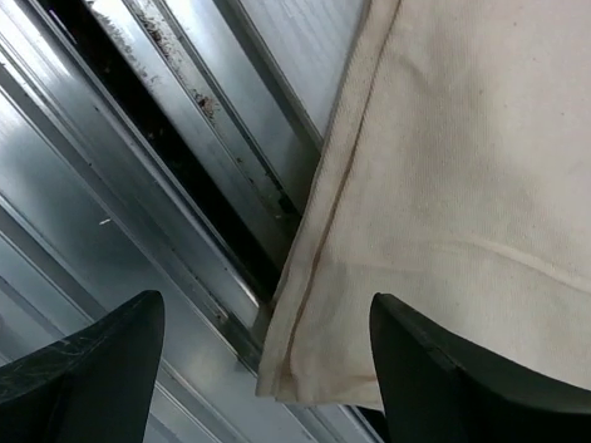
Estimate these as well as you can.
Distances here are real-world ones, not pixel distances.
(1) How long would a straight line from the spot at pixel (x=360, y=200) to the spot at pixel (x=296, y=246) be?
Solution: 0.026 metres
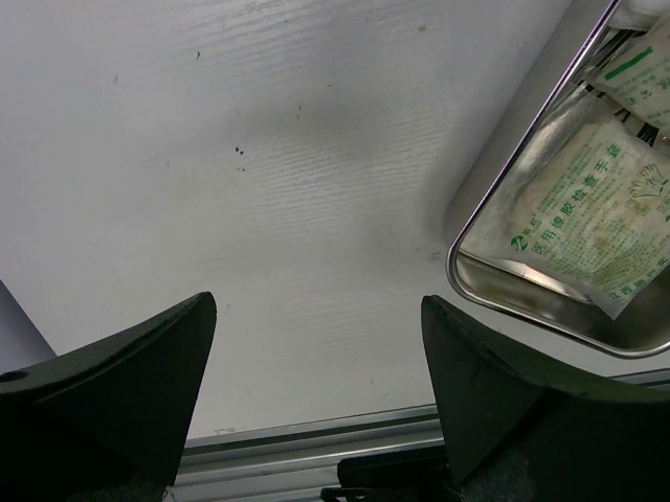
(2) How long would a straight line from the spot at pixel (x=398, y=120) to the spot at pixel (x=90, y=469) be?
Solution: 0.201 metres
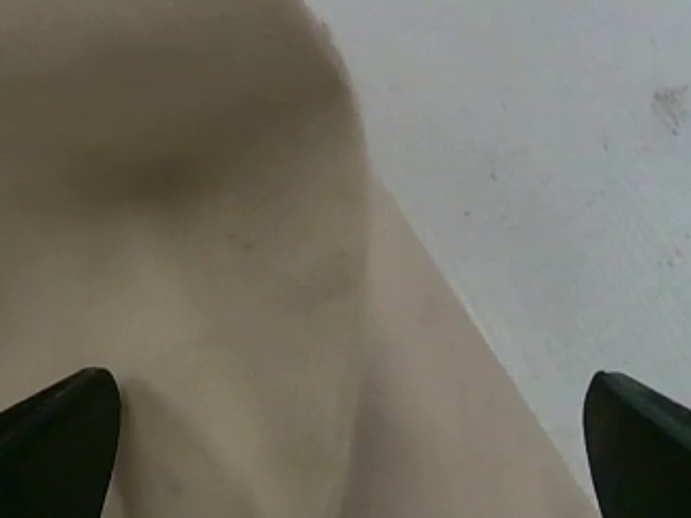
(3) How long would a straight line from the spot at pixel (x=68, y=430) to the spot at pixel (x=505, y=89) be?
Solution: 0.219 metres
